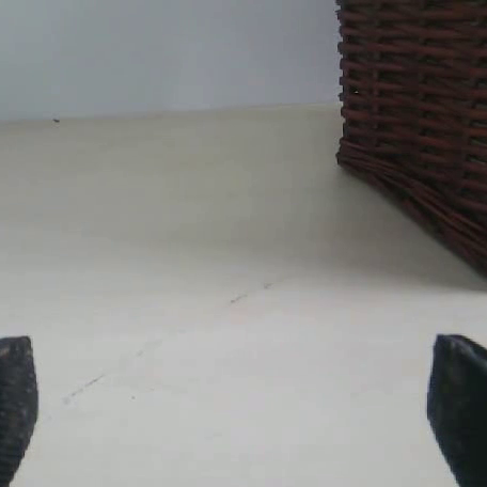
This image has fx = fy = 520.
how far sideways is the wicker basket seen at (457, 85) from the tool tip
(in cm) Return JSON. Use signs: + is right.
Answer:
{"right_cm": 16.1}
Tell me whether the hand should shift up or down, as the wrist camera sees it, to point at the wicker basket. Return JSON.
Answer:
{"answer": "up"}
